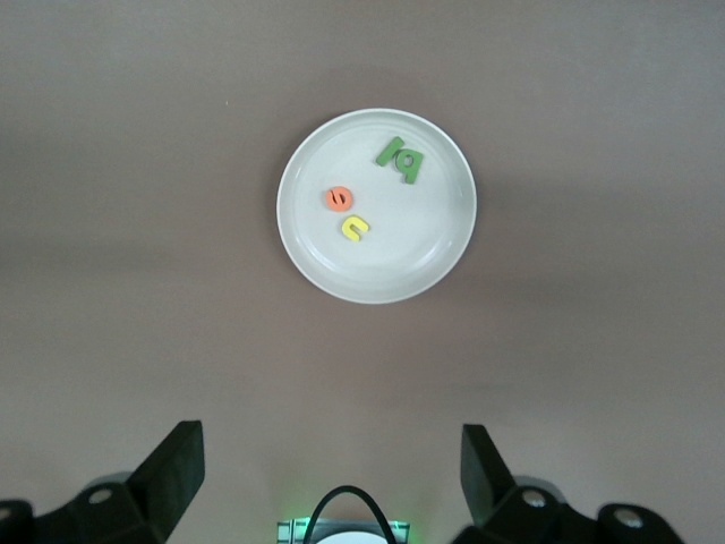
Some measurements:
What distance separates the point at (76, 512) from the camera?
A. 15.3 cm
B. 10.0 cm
B.
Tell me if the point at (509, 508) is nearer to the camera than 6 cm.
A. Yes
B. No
B.
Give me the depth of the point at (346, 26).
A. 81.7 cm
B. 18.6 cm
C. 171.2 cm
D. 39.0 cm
D.
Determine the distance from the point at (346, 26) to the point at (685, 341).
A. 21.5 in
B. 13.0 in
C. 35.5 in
A.
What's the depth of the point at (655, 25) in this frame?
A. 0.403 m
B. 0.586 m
A.
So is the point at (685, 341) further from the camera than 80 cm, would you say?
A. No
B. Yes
A.
